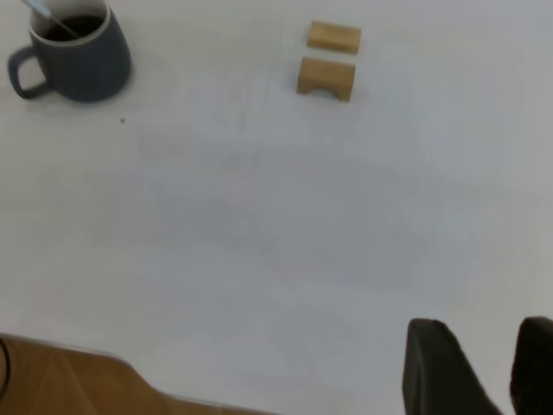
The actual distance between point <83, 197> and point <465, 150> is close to 403 mm.
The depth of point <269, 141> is 566 mm.
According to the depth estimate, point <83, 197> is 521 mm from the camera.
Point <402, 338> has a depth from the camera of 474 mm.
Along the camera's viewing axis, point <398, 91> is 609 mm out.
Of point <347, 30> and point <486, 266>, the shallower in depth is point <486, 266>.
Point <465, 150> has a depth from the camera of 576 mm.
